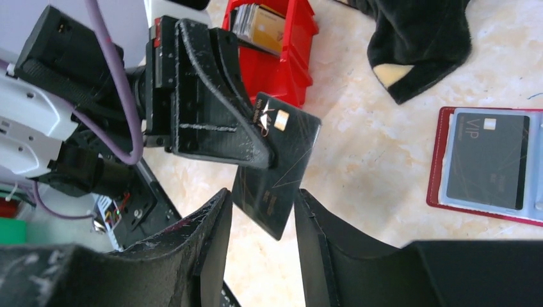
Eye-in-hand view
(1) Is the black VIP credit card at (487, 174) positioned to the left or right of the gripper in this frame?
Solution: Should be right.
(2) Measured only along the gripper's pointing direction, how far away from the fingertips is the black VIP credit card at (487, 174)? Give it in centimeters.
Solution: 6.2 centimeters in the pointing direction.
